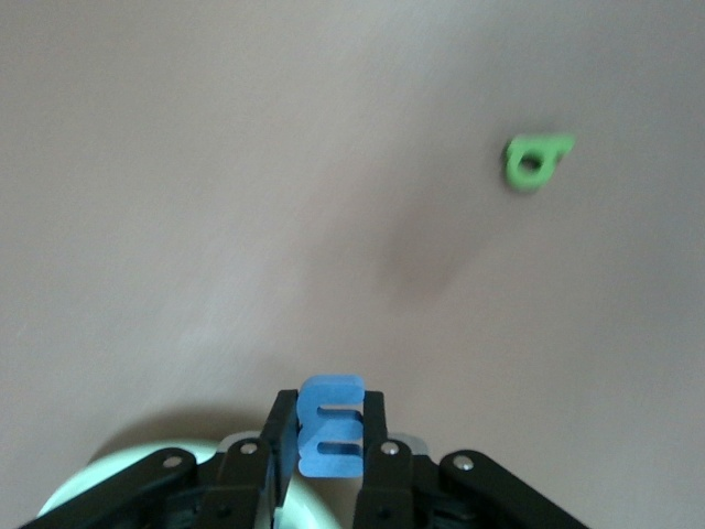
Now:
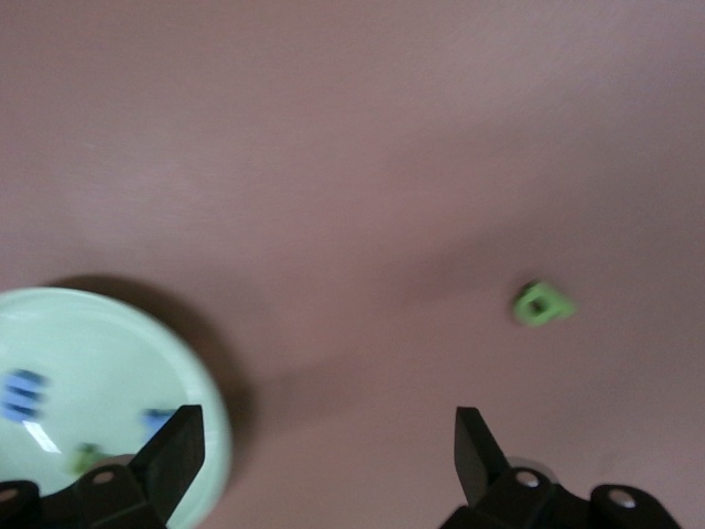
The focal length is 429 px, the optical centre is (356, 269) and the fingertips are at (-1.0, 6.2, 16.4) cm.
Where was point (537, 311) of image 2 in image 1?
[536, 166]
